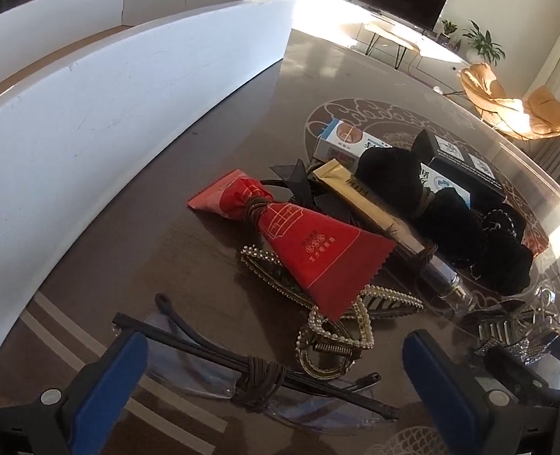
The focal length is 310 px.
(1) Next: pixel [322, 1] or pixel [168, 248], which is closer to the camera?
Solution: Pretty sure it's pixel [168, 248].
(2) is the camera less than 90 millimetres away from the gold tube
(Y/N)
Solution: N.
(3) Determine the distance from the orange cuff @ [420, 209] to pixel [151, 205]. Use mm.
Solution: I can't answer that: there isn't an orange cuff in the photo.
(4) Give the pixel coordinates of the red pouch.
Solution: [305, 243]
(5) Not the pixel distance, the real one: how far is pixel [153, 13] from pixel [293, 110]? Use mm.
Solution: Approximately 302 millimetres.
